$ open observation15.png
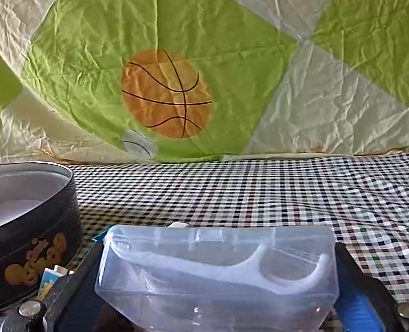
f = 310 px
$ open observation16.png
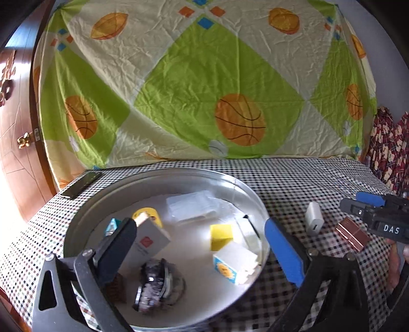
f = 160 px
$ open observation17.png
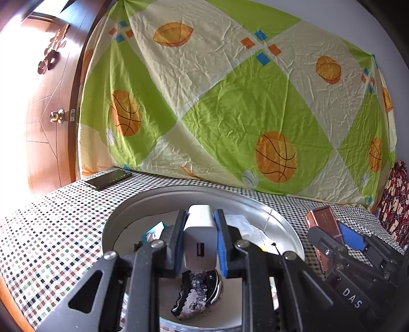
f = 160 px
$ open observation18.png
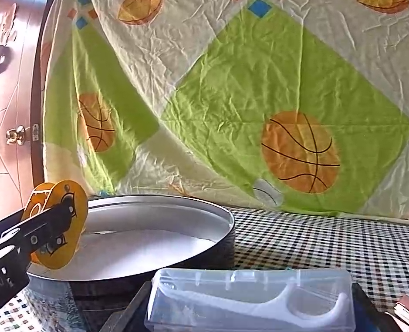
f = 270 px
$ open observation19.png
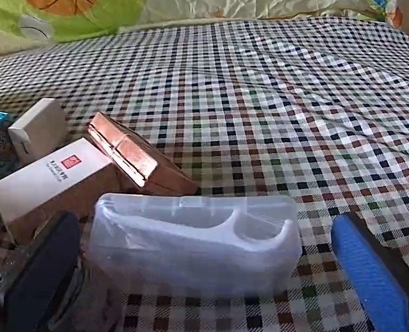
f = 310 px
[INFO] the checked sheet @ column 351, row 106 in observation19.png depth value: 26.0 cm
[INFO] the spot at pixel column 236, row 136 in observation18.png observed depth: 54.0 cm
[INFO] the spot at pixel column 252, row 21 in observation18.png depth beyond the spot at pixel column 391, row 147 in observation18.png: 8.0 cm
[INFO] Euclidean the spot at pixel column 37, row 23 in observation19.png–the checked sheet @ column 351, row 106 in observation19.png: 50.3 cm
